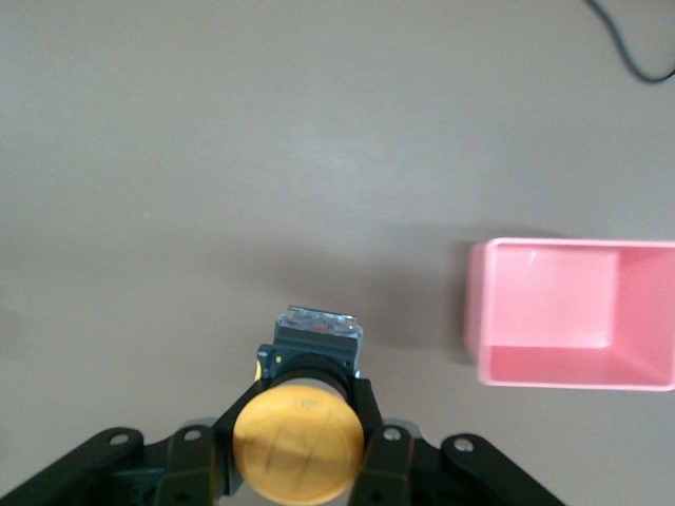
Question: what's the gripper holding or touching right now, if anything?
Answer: something with a round yellow top

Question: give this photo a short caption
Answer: robot gripper beside a pink box

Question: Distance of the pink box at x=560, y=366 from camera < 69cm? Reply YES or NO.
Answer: YES

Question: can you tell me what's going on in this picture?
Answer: a black gripper is around an object with a round yellow top, with an empty pink box to the right on a plain grey surface and a bit of dark cable in the top corner.

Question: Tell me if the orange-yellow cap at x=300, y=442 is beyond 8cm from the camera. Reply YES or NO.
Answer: YES

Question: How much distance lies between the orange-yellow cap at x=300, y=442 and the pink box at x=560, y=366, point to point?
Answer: 28.9cm

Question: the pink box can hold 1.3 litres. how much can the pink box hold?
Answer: the pink box can hold 1.3 litres.

